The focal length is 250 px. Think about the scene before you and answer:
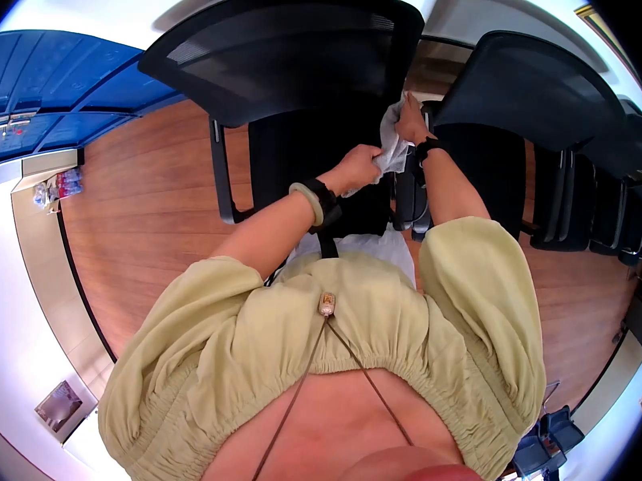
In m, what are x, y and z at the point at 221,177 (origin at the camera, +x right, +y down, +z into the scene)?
(-0.288, -0.187, 0.663)

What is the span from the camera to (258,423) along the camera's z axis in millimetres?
127

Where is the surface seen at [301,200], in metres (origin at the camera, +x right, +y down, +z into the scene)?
(-0.028, -0.057, 0.348)

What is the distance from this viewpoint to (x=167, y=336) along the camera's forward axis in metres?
0.154

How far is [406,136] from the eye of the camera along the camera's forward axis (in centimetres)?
45.2

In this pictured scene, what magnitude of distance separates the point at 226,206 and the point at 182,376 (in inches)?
23.96

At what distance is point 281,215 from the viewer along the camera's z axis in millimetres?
337

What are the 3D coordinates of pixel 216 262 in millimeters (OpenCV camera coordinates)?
(-112, 23, 247)

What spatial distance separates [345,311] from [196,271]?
15.5 cm

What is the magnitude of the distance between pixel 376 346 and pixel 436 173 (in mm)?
296

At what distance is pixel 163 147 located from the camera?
1.237 m

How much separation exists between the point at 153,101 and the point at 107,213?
0.955 m

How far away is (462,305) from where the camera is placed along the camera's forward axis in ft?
0.634

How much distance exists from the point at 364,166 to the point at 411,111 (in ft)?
0.706

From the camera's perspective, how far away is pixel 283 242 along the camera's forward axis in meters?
0.344

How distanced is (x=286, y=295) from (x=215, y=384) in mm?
107

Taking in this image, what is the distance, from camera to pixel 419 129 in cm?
42.0

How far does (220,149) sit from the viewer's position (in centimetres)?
63.5
